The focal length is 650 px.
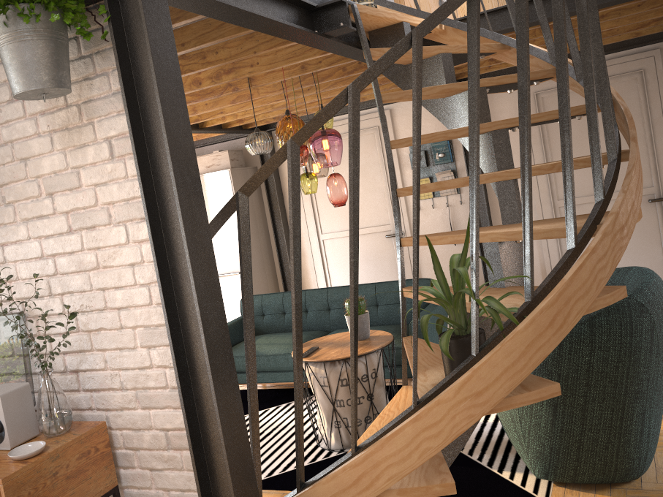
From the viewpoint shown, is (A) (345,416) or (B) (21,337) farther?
(A) (345,416)

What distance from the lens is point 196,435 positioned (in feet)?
6.81

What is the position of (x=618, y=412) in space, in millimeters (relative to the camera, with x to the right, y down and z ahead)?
(1296, 739, 2991)

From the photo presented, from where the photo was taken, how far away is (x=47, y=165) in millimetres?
2238

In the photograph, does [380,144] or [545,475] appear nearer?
[545,475]

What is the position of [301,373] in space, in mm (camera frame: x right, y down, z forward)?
(-101, 418, 2183)

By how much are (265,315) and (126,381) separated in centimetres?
359

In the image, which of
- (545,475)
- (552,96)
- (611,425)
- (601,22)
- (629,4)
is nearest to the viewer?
(611,425)

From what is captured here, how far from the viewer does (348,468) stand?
6.84 feet

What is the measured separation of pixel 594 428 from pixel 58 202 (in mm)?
2500

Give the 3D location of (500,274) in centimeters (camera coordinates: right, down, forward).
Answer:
(68, 10, 263)

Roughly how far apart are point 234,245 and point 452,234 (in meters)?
4.38

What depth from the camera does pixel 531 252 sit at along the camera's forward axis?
211 centimetres

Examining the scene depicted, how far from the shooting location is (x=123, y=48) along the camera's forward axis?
1.96 m

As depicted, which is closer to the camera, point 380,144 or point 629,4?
point 629,4

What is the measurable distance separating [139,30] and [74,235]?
75 centimetres

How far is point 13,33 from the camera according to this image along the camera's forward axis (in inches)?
72.9

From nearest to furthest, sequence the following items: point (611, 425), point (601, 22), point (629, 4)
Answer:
point (611, 425) → point (629, 4) → point (601, 22)

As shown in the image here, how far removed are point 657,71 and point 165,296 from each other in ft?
16.8

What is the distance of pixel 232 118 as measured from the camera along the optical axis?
5.83m

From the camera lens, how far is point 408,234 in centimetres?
668

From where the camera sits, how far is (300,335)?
2.15 meters

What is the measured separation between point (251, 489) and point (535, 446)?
167cm
